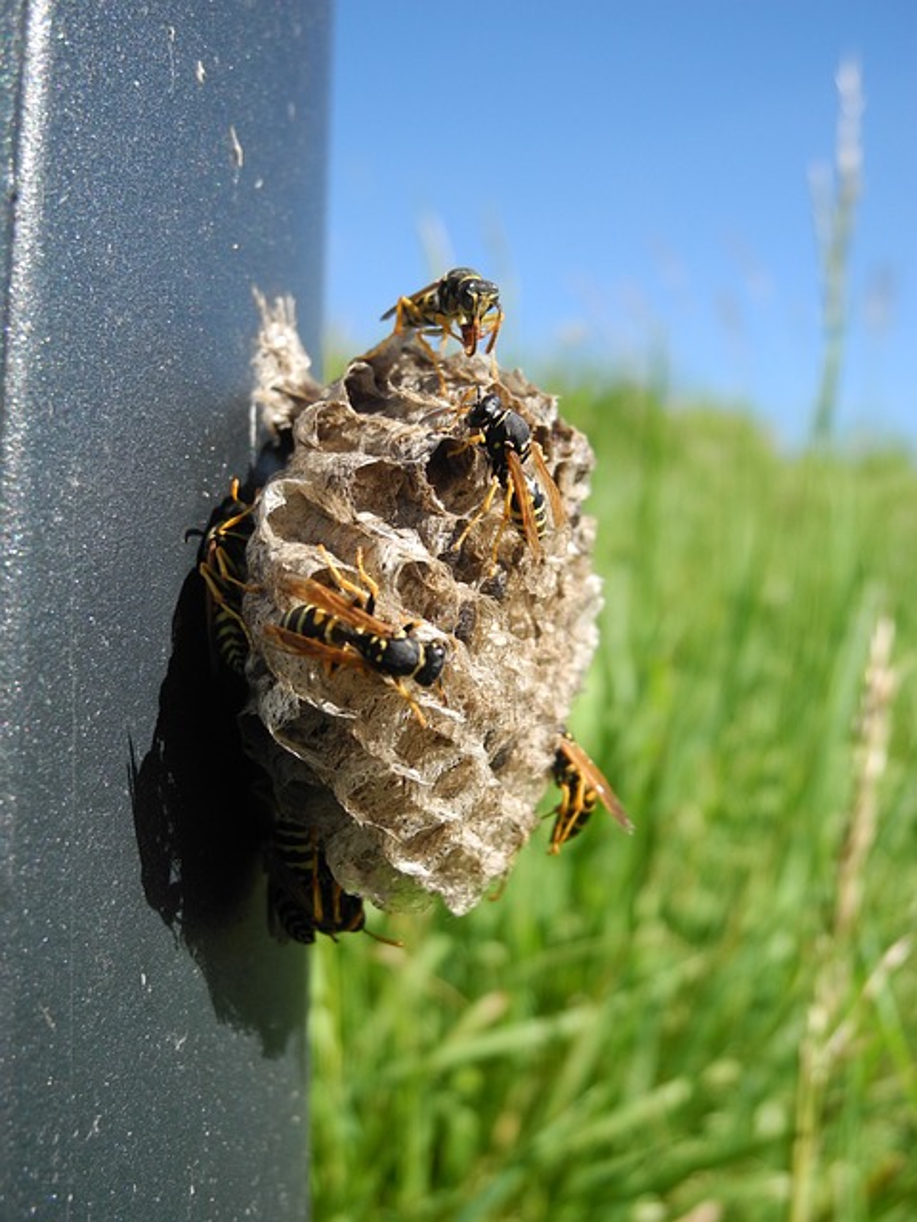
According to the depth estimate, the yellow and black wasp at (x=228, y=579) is 16.0 cm from the camera.
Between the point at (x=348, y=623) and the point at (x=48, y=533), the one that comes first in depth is the point at (x=48, y=533).
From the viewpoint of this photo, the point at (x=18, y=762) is 12.9 cm away.
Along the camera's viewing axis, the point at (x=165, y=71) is 14.6 cm out.
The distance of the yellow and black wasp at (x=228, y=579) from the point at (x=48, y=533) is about 3.0 cm.
